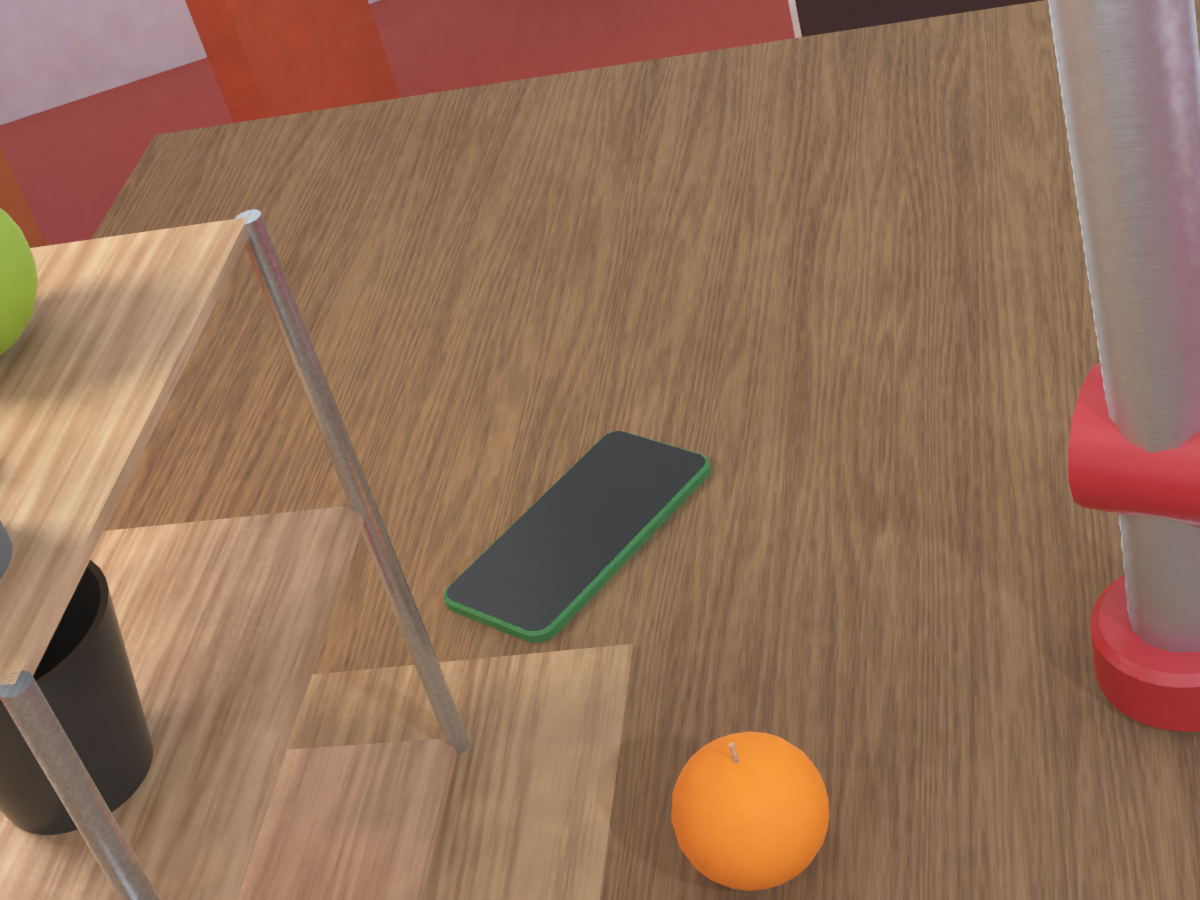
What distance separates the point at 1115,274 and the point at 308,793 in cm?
45.2

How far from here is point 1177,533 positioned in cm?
78.5

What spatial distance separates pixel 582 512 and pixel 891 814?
273 millimetres

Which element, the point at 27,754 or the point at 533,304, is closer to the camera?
the point at 27,754

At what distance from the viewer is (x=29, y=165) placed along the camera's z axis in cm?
332.2

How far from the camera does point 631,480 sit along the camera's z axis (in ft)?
3.45

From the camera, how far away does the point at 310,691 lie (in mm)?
986

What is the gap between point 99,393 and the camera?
0.67 m

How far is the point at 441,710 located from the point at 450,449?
0.828ft

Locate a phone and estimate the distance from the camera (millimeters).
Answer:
(576, 536), 1025 millimeters

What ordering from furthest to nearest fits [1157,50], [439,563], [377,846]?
[439,563], [377,846], [1157,50]

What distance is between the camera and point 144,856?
0.70 m

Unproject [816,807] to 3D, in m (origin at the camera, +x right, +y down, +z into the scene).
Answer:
(0.089, 0.148, 0.798)

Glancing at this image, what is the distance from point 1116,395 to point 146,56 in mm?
2994

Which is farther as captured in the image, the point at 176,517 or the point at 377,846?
the point at 176,517

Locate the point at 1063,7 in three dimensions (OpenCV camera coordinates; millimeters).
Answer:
(153, -146, 638)

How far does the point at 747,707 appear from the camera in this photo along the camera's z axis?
0.91 metres

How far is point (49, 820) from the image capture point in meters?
0.71
